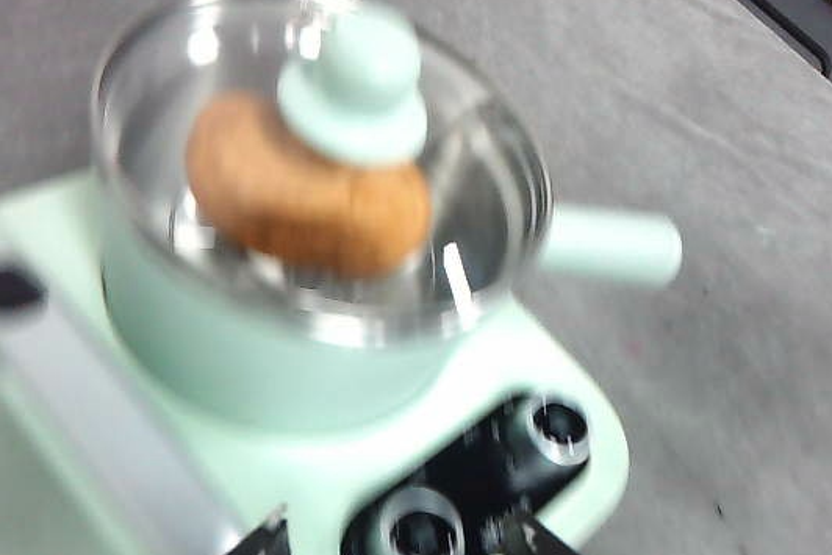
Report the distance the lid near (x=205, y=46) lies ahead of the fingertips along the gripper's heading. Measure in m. It's 0.160 m.
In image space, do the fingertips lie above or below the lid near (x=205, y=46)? In the image, the fingertips are below the lid near (x=205, y=46).
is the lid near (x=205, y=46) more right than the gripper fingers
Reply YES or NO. NO
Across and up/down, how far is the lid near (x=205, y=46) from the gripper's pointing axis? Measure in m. Go 0.068 m to the left and 0.089 m up.
